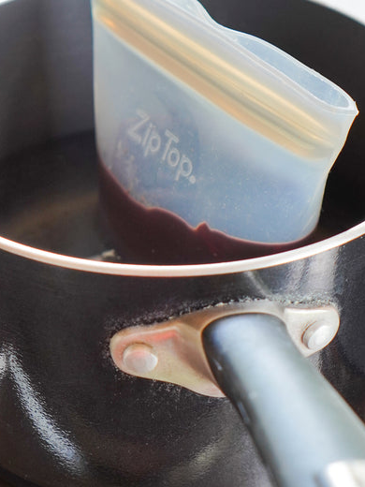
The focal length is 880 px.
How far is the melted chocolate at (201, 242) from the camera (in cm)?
37.3
